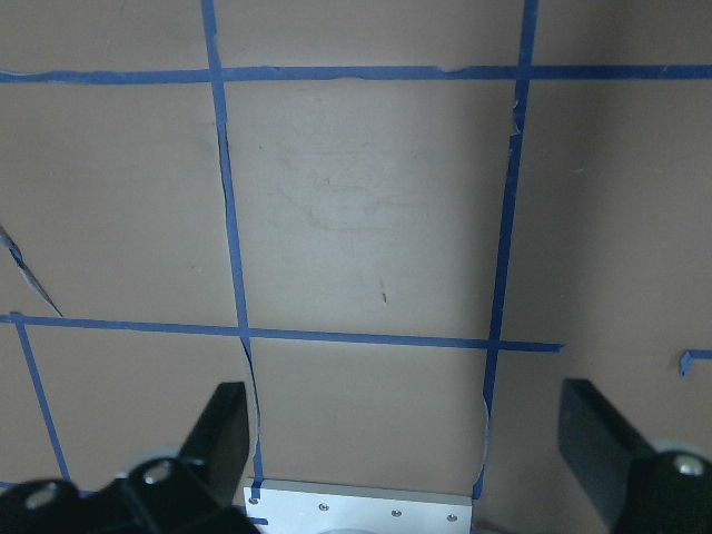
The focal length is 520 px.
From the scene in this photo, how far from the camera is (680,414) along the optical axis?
1.591ft

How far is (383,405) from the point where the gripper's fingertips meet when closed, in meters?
0.37

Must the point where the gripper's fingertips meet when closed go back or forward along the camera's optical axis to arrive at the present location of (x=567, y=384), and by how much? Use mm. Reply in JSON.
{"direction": "back", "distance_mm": 21}

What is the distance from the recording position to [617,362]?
1.546ft

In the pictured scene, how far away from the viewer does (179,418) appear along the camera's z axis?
1.822 ft

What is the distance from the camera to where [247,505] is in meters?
0.58

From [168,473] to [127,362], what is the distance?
486 millimetres

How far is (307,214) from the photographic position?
0.45 m

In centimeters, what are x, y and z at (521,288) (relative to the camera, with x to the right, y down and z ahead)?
(13.6, 2.0, 45.3)

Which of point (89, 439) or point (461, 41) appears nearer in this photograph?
point (461, 41)

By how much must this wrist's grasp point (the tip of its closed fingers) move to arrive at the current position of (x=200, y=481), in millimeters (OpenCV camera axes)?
(-44, 5, -55)

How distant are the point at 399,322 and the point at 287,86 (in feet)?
0.74

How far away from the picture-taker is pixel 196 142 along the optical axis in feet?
1.43

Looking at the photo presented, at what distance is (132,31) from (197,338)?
27.7 centimetres

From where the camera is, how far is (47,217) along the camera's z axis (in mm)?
478

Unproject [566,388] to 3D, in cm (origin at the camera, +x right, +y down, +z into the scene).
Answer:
(5.4, 3.3, 13.9)

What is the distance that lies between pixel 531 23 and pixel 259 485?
518mm

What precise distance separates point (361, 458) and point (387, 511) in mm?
66

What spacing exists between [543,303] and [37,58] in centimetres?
47.1

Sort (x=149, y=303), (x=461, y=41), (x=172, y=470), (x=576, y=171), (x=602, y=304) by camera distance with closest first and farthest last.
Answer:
(x=172, y=470) → (x=461, y=41) → (x=576, y=171) → (x=602, y=304) → (x=149, y=303)

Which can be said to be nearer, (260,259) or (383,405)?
(260,259)

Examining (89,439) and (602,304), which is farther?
(89,439)

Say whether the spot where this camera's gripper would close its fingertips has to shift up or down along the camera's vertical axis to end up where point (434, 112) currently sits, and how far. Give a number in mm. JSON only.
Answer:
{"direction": "up", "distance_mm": 157}

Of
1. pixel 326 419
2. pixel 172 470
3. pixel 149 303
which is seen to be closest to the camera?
pixel 172 470

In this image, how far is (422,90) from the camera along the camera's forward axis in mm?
398

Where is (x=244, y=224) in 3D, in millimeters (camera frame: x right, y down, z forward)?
(-106, -36, 458)

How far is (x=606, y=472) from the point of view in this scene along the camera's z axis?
11.5cm
